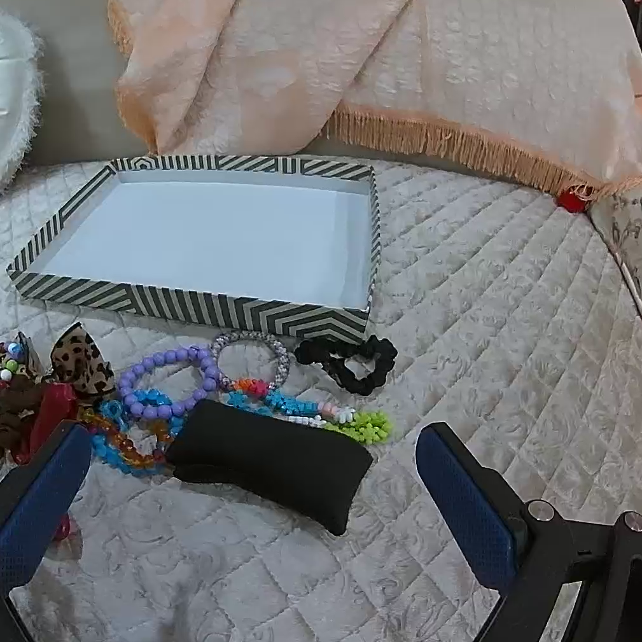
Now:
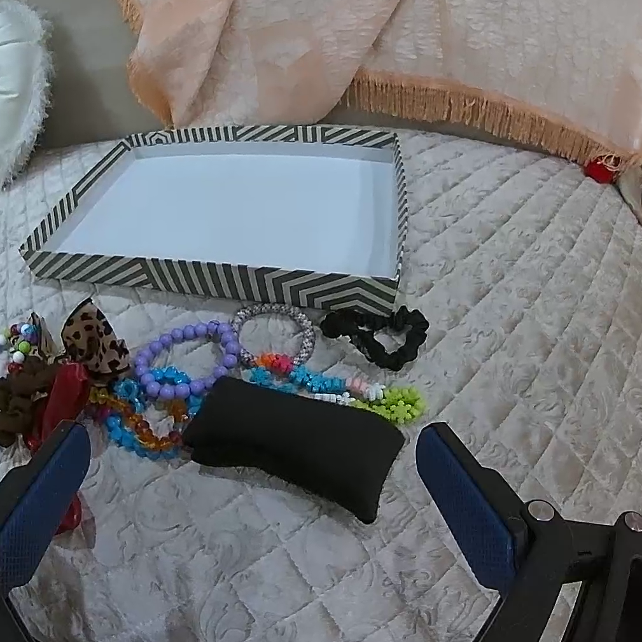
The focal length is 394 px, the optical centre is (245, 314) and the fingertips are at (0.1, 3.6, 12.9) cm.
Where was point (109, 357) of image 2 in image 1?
[95, 378]
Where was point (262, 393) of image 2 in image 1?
[239, 415]
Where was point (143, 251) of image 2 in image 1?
[127, 277]
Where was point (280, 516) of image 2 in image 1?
[256, 529]
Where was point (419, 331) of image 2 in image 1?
[388, 359]
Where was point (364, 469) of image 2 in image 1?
[335, 486]
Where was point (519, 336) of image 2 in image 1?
[484, 363]
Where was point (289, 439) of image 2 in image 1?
[264, 458]
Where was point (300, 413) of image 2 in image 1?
[275, 434]
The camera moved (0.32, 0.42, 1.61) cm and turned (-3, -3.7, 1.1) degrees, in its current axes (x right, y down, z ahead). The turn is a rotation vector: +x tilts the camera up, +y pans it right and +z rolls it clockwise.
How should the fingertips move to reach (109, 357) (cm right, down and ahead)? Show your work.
Match in image 1: (95, 378)
Lens distortion: too large to triangulate
Depth by eye ≈ 22.4 cm
Right of the camera ≈ -8.1 cm
Down from the camera ≈ 2.6 cm
From the fingertips = (right, down, depth) - fingertips = (-8.1, 2.6, 22.4) - (0.1, 3.6, 12.9) = (-8.2, -1.0, 9.5) cm
Would the fingertips close on that exact spot? no
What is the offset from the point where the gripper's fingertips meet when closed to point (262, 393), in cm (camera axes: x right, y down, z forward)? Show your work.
Match in image 1: (239, 415)
Lens distortion: small
Corrected for the turn = (239, 415) rotated by (3, 3.7, -1.1) degrees = (266, 393)
Parallax in x = 266 - 262 = 4 px, too small to triangulate
Depth by eye ≈ 20.8 cm
Right of the camera = (x - centre x) × depth / focal length = (262 - 245) × 20.8 / 394 = 0.9 cm
Down from the camera = (y - centre y) × depth / focal length = (393 - 314) × 20.8 / 394 = 4.2 cm
From the fingertips = (right, down, depth) - fingertips = (0.9, 4.2, 20.8) - (0.1, 3.6, 12.9) = (0.8, 0.6, 7.9) cm
Would the fingertips close on that exact spot? no
